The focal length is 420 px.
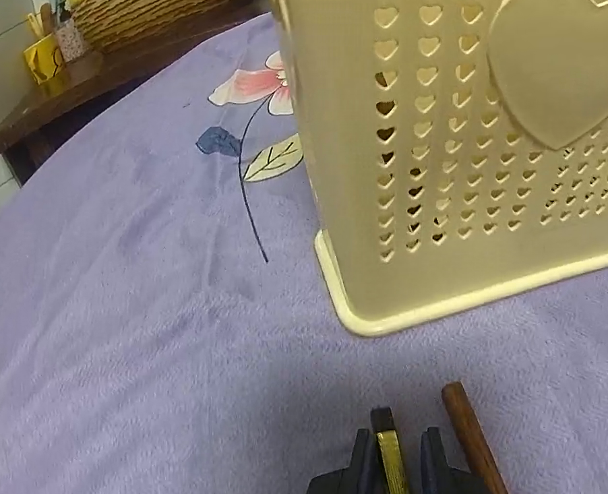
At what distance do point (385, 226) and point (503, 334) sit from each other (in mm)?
66

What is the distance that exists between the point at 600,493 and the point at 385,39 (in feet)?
0.461

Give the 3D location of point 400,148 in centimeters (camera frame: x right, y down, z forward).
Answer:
(2.2, -2.4, 9.4)

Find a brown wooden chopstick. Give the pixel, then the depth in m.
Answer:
[476, 447], 0.105 m

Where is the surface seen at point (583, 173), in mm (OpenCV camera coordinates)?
(86, -28, 109)

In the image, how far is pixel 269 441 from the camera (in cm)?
12.5

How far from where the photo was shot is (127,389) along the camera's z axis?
0.150 meters

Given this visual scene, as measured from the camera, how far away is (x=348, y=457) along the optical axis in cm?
11.6

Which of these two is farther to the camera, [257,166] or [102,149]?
[102,149]

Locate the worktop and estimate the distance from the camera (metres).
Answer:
(129, 323), 0.174 metres

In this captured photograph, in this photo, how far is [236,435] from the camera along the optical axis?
128 mm

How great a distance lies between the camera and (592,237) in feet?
0.445

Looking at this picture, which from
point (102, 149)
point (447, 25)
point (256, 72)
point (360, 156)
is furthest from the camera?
point (256, 72)

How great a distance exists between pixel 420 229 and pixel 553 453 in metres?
0.084

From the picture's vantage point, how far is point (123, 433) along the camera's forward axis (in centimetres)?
13.7

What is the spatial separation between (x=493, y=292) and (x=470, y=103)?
84 mm

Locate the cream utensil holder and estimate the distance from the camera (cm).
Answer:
(499, 107), 8.8 cm

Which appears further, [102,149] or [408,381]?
[102,149]

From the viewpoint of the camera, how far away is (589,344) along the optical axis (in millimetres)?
125

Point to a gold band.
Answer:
[396,488]

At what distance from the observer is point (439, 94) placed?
8.4 centimetres
